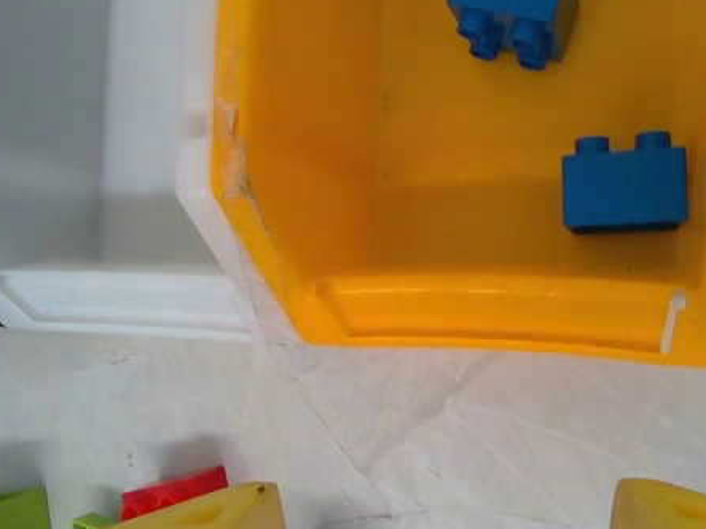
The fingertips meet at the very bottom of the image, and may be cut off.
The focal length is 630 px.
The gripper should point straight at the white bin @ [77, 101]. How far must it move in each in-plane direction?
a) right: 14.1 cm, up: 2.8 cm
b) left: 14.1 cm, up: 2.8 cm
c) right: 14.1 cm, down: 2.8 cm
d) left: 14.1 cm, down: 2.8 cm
b) left: 14.1 cm, up: 2.8 cm
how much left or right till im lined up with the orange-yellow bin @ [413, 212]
Left: 1.0 cm.
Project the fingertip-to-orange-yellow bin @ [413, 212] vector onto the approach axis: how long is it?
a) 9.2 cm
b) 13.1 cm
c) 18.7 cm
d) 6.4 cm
b) 13.1 cm
